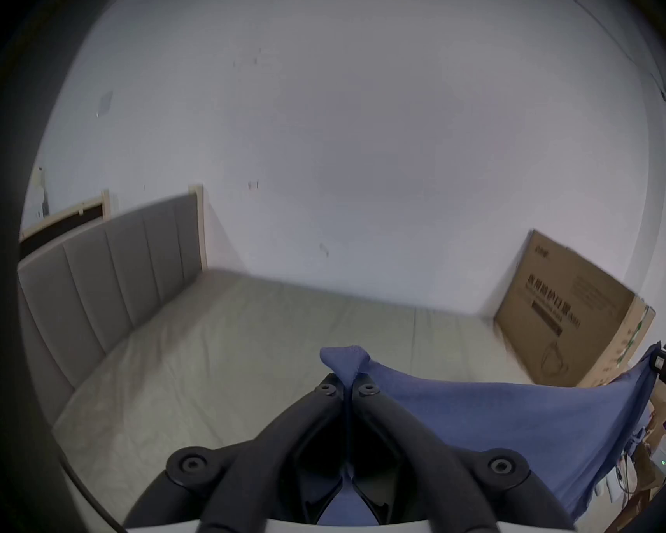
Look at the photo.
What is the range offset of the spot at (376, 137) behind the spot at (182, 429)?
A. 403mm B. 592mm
A
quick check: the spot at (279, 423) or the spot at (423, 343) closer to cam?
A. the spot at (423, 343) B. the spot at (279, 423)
B
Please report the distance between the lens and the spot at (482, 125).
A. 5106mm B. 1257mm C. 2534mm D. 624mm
D
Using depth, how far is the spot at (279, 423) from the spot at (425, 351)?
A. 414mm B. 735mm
B
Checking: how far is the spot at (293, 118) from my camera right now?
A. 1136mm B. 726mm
B
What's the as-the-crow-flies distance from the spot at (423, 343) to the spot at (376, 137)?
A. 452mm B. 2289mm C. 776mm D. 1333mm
C
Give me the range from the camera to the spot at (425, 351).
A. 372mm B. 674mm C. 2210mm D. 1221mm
B
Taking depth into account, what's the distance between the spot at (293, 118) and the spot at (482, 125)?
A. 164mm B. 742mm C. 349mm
B
